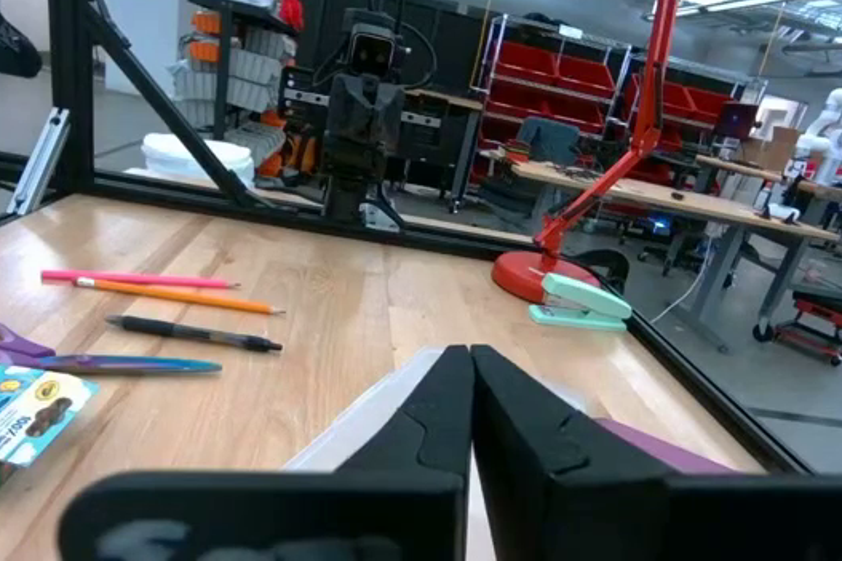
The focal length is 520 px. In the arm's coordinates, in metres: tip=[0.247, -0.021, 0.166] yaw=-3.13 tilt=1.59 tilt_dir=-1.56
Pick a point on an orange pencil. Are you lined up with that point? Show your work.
Orange pencil: pixel (142, 290)
Spot straight below the gripper: below the image
Gap right in the image ≈ -0.232 m
Gap up in the image ≈ 0.344 m
Image right, in the arm's axes = (cos(yaw), sin(yaw)) = (cos(-3.13), sin(-3.13)) = (-1.000, -0.012)
Image up, in the arm's axes = (-sin(yaw), cos(yaw)) = (0.012, -1.000)
Move = gap right × image right + gap up × image up = -0.232 × (-1.000, -0.012) + 0.344 × (0.012, -1.000) = (0.236, -0.341) m
New position = tip + move = (0.247, -0.021) + (0.236, -0.341) = (0.483, -0.362) m
Distance to move = √(0.236² + (-0.341)²) = 0.415 m
Lined up (within 0.02 m)? 0.415 ≥ 0.02, so no
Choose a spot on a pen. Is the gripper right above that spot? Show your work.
Pen: pixel (135, 323)
Spot straight below the gripper: below the image
Gap right in the image ≈ -0.208 m
Gap up in the image ≈ 0.281 m
Image right, in the arm's axes = (cos(yaw), sin(yaw)) = (cos(-3.13), sin(-3.13)) = (-1.000, -0.012)
Image up, in the arm's axes = (-sin(yaw), cos(yaw)) = (0.012, -1.000)
Move = gap right × image right + gap up × image up = -0.208 × (-1.000, -0.012) + 0.281 × (0.012, -1.000) = (0.211, -0.279) m
New position = tip + move = (0.247, -0.021) + (0.211, -0.279) = (0.458, -0.300) m
Distance to move = √(0.211² + (-0.279)²) = 0.350 m
Lined up (within 0.02 m)? 0.350 ≥ 0.02, so no
